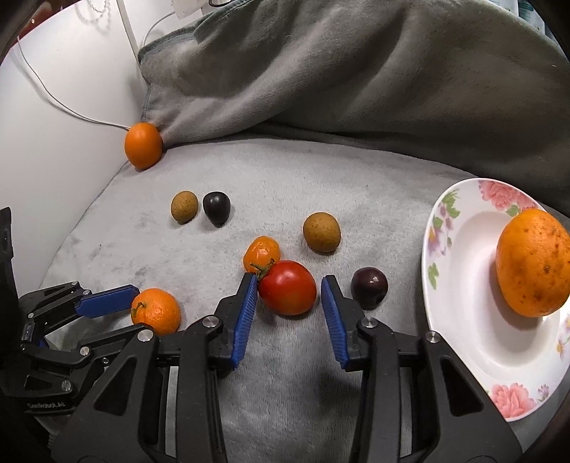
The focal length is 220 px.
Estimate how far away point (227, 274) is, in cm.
15.1
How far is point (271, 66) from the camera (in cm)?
19.3
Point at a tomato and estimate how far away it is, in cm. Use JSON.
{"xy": [288, 290], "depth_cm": 10.9}
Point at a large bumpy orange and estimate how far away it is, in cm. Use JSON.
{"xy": [143, 140], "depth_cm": 25.9}
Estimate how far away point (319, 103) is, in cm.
20.1
